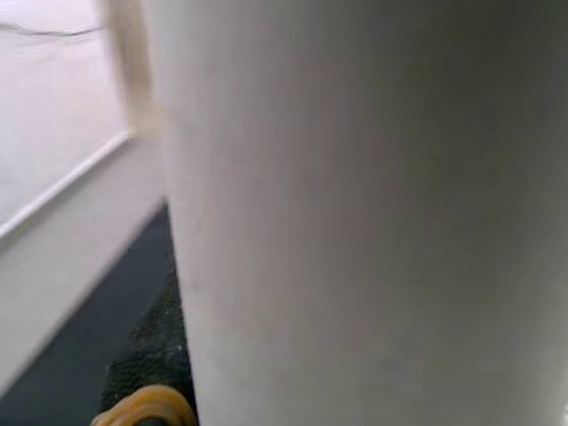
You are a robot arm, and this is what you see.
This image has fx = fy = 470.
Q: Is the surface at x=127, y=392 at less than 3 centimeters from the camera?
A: No
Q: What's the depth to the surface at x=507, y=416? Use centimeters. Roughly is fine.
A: Looking through the camera, the surface at x=507, y=416 is about 6 centimeters away.
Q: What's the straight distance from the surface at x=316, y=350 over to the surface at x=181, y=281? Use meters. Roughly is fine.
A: distance from the surface at x=316, y=350 to the surface at x=181, y=281 is roughly 0.02 meters
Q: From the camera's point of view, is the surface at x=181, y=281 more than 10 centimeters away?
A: No
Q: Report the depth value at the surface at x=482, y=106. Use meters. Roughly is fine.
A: Relative to the camera, the surface at x=482, y=106 sits at a depth of 0.04 meters.
